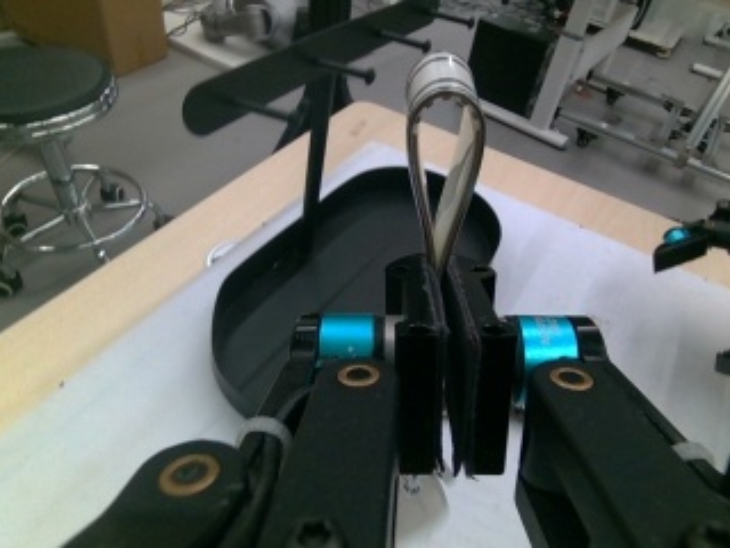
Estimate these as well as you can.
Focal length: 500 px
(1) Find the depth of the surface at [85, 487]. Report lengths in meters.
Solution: Looks like 0.281m.
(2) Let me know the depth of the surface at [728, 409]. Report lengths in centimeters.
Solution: 36.2cm or so.
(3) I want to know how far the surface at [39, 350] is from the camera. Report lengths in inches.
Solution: Roughly 14.1in from the viewpoint.
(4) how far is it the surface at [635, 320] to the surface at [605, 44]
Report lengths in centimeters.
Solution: Best guess: 210.8cm.
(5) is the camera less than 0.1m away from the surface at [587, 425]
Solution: yep
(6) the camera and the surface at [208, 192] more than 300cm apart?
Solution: nope
